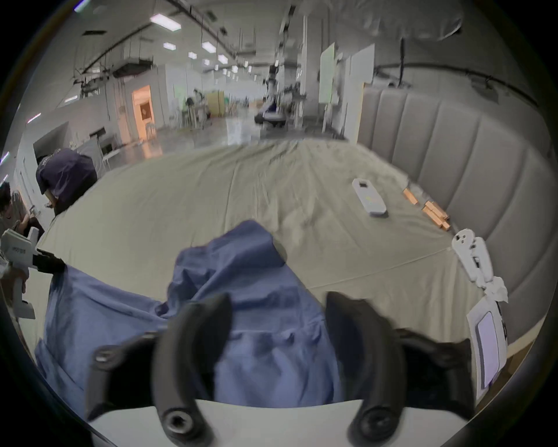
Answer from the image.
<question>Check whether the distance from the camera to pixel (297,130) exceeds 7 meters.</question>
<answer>no</answer>
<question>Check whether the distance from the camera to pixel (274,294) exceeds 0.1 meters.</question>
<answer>yes</answer>
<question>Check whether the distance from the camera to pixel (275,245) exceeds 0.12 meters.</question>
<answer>yes</answer>
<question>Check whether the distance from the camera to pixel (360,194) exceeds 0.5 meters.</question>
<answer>no</answer>
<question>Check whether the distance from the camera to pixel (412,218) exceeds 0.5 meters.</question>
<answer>no</answer>
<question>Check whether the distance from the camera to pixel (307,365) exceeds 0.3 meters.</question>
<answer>no</answer>
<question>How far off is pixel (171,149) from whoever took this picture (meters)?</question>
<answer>2.748 meters</answer>
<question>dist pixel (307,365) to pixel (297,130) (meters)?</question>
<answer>3.819 meters</answer>
